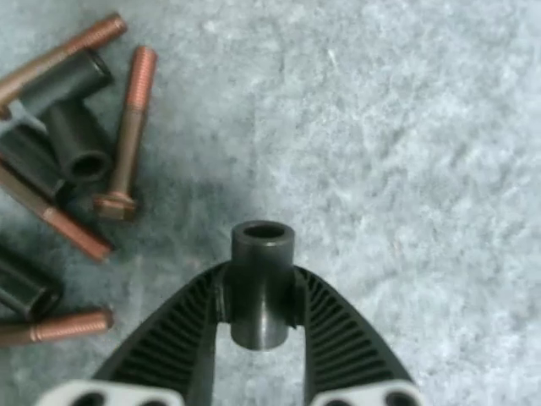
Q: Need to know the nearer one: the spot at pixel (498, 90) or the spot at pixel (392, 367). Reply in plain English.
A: Looks like the spot at pixel (392, 367).
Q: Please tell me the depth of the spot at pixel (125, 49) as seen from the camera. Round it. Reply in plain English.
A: I'd say 17 cm.
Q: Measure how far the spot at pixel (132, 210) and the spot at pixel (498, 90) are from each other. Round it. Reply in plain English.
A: They're about 15 cm apart.
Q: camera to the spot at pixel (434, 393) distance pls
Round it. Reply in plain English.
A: That's 15 cm.
